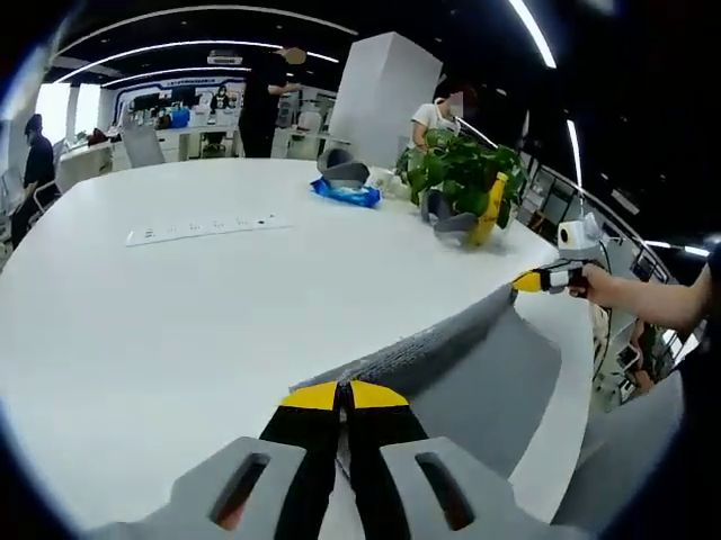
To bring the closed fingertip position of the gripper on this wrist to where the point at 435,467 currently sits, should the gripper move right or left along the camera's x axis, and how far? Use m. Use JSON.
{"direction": "right", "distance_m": 0.027}

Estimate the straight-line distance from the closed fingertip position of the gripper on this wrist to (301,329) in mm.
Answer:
113

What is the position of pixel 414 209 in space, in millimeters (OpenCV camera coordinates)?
(187, -192, 683)

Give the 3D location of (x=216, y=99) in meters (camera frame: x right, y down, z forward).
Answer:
(-3.160, -4.078, 3.774)

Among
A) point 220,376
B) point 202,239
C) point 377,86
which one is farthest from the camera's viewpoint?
point 377,86

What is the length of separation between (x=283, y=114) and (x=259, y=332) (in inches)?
136.31

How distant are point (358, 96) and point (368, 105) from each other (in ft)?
1.12

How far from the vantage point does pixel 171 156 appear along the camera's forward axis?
1.65 meters

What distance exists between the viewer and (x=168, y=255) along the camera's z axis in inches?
9.99

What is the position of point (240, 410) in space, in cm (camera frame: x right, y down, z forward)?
(-8.4, 10.3, 14.4)

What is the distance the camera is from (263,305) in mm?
238

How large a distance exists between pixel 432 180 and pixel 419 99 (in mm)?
3292

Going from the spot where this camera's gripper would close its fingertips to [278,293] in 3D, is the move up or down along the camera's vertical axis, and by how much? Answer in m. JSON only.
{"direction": "up", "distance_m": 0.028}

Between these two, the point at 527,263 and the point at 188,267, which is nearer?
the point at 188,267

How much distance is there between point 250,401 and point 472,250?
1.856 feet

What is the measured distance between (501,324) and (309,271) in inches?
11.12

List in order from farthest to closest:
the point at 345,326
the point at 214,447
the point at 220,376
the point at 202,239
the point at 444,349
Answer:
the point at 202,239 → the point at 345,326 → the point at 444,349 → the point at 220,376 → the point at 214,447

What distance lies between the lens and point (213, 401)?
141mm

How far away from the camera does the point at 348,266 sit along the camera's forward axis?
0.34 meters

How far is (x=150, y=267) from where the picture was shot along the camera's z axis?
8.91 inches

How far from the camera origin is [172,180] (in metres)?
0.48

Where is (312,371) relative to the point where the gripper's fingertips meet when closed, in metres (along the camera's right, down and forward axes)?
(-0.031, 0.034, 0.066)

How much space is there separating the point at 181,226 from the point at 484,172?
0.66m

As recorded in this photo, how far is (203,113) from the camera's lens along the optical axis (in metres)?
2.06

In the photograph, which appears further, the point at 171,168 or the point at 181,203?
the point at 171,168

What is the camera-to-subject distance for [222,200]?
16.85 inches

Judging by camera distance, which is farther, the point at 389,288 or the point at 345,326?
the point at 389,288
